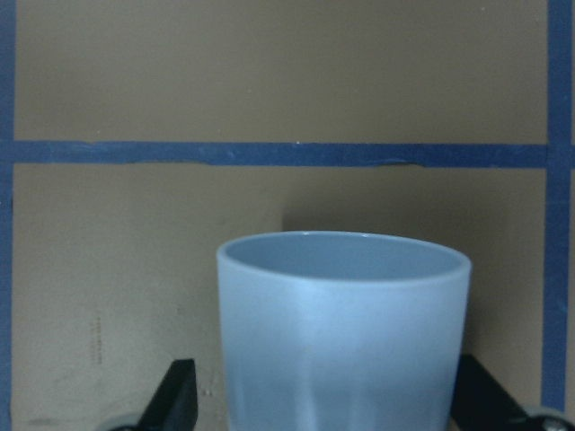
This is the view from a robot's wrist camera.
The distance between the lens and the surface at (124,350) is 17.9 cm.
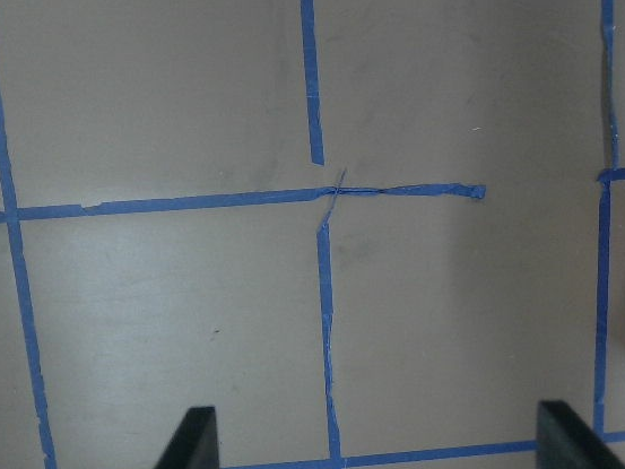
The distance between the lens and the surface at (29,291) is 43.7 cm.
